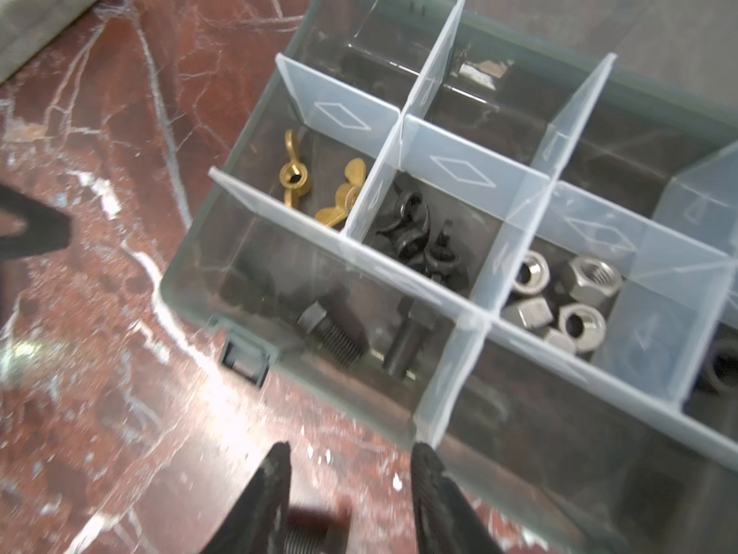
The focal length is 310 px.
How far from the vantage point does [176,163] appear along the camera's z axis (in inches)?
8.40

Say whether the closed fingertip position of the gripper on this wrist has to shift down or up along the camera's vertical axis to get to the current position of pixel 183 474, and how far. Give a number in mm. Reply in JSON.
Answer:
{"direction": "down", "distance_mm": 64}

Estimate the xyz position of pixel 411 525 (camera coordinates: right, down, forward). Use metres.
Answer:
(0.024, 0.132, 0.178)

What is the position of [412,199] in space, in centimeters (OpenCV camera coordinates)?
(2.5, -4.2, 18.8)

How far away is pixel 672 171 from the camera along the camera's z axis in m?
0.191

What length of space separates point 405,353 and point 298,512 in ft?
0.362

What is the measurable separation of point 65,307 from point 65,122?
13.2 centimetres

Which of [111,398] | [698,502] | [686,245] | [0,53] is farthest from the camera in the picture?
[0,53]

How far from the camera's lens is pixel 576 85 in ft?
0.560

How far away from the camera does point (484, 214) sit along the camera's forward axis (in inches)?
7.76

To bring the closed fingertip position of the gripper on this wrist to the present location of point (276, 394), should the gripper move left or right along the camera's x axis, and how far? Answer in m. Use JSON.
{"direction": "left", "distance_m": 0.050}

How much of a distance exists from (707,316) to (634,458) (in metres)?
0.090

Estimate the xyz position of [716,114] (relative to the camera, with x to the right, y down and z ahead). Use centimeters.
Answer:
(15.7, -6.9, 15.5)

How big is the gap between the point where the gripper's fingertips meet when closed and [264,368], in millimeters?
79

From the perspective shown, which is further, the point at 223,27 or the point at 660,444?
the point at 223,27

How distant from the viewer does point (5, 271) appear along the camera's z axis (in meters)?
0.207

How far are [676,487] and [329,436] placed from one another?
0.187 metres

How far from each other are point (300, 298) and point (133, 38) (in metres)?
0.232

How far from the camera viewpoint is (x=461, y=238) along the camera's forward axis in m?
0.196

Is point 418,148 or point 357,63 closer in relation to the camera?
point 418,148

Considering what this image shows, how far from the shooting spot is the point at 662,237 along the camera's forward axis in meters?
0.140

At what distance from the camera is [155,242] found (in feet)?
0.677

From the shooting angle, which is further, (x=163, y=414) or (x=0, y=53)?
(x=0, y=53)

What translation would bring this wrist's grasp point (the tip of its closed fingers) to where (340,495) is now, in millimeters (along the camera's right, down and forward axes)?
(-9, 69, 88)

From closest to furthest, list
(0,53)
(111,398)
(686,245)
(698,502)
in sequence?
(686,245)
(698,502)
(111,398)
(0,53)

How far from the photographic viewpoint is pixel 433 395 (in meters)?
0.159

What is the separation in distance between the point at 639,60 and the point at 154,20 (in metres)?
0.339
